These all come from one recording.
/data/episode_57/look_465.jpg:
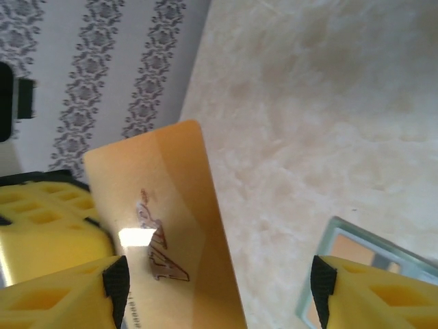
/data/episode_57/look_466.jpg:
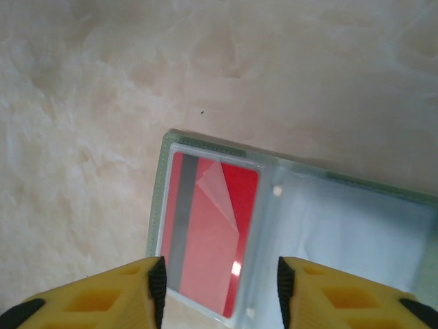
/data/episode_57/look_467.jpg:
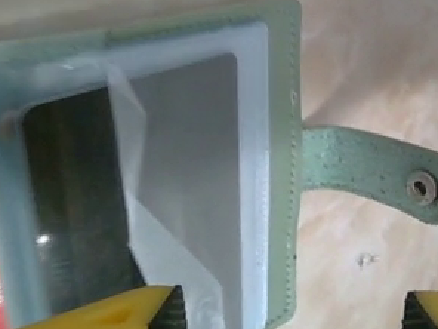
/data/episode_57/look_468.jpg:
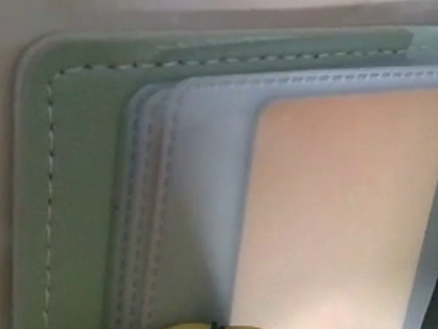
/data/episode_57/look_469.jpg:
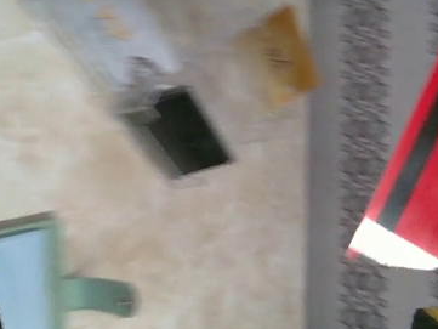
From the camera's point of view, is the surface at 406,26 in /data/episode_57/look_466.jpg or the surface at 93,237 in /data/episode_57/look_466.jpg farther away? the surface at 93,237 in /data/episode_57/look_466.jpg
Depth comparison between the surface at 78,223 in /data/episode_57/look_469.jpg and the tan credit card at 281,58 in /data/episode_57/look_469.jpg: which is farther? the tan credit card at 281,58 in /data/episode_57/look_469.jpg
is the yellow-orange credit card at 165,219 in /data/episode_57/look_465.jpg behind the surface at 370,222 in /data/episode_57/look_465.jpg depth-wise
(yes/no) no
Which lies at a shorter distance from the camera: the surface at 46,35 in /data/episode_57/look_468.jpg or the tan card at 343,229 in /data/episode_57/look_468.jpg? the surface at 46,35 in /data/episode_57/look_468.jpg
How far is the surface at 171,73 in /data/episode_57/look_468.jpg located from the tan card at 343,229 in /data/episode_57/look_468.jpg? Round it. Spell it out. four centimetres
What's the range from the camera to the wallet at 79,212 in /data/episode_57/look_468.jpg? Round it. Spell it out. eight centimetres
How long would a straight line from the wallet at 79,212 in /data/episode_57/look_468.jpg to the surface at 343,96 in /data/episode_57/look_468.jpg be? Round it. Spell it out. four centimetres
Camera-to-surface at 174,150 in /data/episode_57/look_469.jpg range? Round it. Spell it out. thirty-seven centimetres
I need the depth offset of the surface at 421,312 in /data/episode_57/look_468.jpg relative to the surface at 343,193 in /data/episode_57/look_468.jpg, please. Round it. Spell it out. two centimetres
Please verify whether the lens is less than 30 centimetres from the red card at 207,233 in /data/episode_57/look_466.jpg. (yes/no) yes
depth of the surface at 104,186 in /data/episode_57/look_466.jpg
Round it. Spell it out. twenty-one centimetres
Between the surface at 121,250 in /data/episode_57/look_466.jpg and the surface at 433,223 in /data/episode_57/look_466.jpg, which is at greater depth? the surface at 121,250 in /data/episode_57/look_466.jpg
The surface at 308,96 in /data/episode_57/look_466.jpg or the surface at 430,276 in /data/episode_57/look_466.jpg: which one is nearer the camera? the surface at 430,276 in /data/episode_57/look_466.jpg
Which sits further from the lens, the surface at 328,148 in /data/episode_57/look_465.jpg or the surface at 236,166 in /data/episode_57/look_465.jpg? the surface at 236,166 in /data/episode_57/look_465.jpg
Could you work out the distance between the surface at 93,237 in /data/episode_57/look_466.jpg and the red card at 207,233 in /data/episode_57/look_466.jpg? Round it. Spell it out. twelve centimetres
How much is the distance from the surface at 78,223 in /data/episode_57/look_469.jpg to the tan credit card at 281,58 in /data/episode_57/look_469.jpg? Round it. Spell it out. twenty centimetres
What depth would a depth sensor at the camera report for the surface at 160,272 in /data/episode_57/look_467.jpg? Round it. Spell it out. fifteen centimetres
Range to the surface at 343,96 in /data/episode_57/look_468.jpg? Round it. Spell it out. ten centimetres
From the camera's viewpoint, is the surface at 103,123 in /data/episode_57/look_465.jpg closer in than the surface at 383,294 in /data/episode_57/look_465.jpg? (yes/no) no
